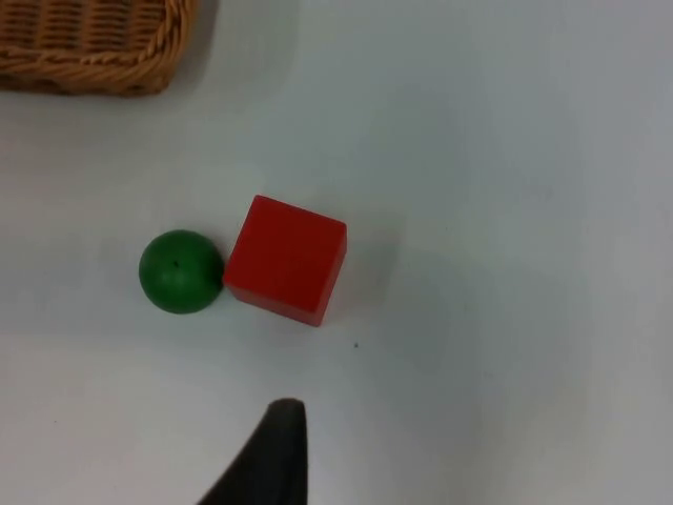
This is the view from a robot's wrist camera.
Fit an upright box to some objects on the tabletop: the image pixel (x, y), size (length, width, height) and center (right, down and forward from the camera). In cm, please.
1. green ball: [180, 271]; [4.1, 4.0, 4.1]; [-8.0, 1.4, 34.4] cm

